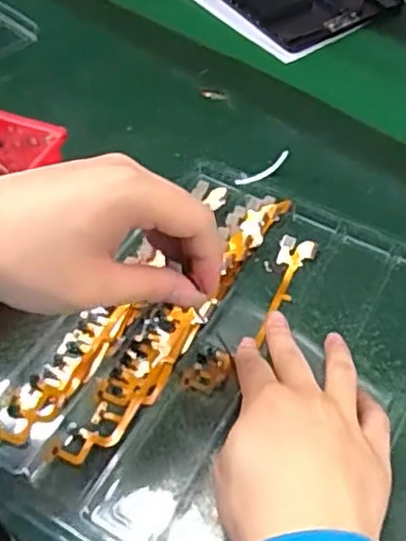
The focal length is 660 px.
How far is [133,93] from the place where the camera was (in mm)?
600

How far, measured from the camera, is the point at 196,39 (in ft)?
2.137

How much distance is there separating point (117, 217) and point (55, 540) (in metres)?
0.191

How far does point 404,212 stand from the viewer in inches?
19.26

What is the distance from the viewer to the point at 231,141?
1.768 ft

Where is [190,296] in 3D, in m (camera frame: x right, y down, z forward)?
(-0.005, 0.012, 0.328)

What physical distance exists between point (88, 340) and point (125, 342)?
0.081ft

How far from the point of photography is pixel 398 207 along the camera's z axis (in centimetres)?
49.2

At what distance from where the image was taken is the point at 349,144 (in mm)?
533

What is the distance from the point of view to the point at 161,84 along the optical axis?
603 millimetres

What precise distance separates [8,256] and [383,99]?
0.408 metres

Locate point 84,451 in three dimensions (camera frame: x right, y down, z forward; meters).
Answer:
(-0.067, 0.103, 0.404)

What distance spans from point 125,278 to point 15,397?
154 millimetres

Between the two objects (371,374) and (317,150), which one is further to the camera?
(317,150)

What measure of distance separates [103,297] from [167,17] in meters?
0.461

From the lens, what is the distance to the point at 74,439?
0.406 metres

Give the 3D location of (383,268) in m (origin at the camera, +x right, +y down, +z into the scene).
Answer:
(0.130, -0.002, 0.466)

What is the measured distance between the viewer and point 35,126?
0.465 m

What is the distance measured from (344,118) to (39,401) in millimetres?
330
